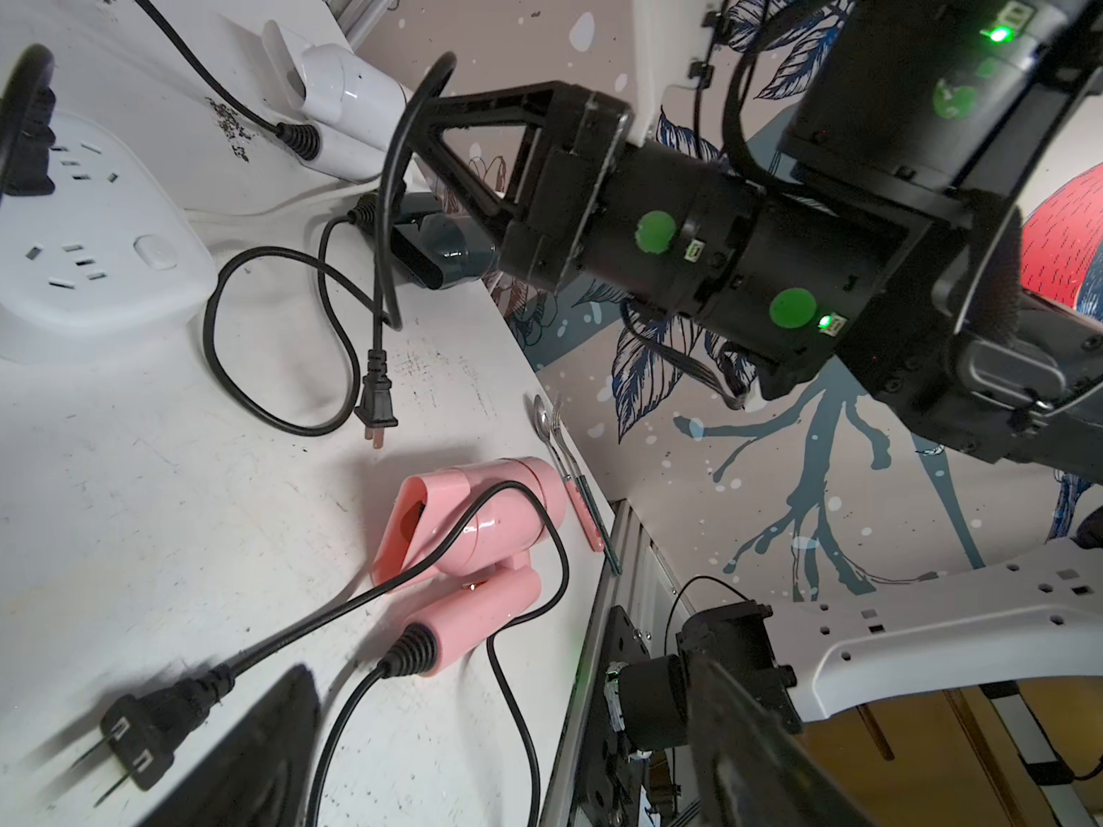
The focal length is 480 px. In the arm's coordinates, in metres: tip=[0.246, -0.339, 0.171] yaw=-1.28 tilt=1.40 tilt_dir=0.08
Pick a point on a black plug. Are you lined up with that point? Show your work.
Black plug: pixel (146, 726)
Spot straight below the gripper: (139, 803)
Gap right in the picture ≈ -0.016 m
Gap up in the picture ≈ 0.014 m
Picture right, in the arm's axes = (cos(yaw), sin(yaw)) = (cos(-1.28), sin(-1.28)) = (0.287, -0.958)
Picture up, in the arm's axes = (-sin(yaw), cos(yaw)) = (0.958, 0.287)
Move = gap right × picture right + gap up × picture up = -0.016 × (0.287, -0.958) + 0.014 × (0.958, 0.287) = (0.009, 0.019) m
New position = tip + move = (0.246, -0.339) + (0.009, 0.019) = (0.255, -0.320) m
Distance to move = √(0.009² + 0.019²) = 0.021 m
Lined up (within 0.02 m)? 0.021 ≥ 0.02, so no
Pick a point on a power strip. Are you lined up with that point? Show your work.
Power strip: pixel (95, 269)
Spot straight below the gripper: (139, 803)
Gap right in the picture ≈ -0.114 m
Gap up in the picture ≈ 0.146 m
Picture right, in the arm's axes = (cos(yaw), sin(yaw)) = (cos(-1.28), sin(-1.28)) = (0.287, -0.958)
Picture up, in the arm's axes = (-sin(yaw), cos(yaw)) = (0.958, 0.287)
Move = gap right × picture right + gap up × picture up = -0.114 × (0.287, -0.958) + 0.146 × (0.958, 0.287) = (0.107, 0.151) m
New position = tip + move = (0.246, -0.339) + (0.107, 0.151) = (0.353, -0.188) m
Distance to move = √(0.107² + 0.151²) = 0.185 m
Lined up (within 0.02 m)? 0.185 ≥ 0.02, so no
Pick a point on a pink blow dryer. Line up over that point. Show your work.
Pink blow dryer: pixel (486, 558)
Spot straight below the gripper: (139, 803)
Gap right in the picture ≈ 0.122 m
Gap up in the picture ≈ 0.128 m
Picture right, in the arm's axes = (cos(yaw), sin(yaw)) = (cos(-1.28), sin(-1.28)) = (0.287, -0.958)
Picture up, in the arm's axes = (-sin(yaw), cos(yaw)) = (0.958, 0.287)
Move = gap right × picture right + gap up × picture up = 0.122 × (0.287, -0.958) + 0.128 × (0.958, 0.287) = (0.158, -0.080) m
New position = tip + move = (0.246, -0.339) + (0.158, -0.080) = (0.404, -0.419) m
Distance to move = √(0.158² + (-0.080)²) = 0.177 m
Already lined up (within 0.02 m)? 0.177 ≥ 0.02, so no
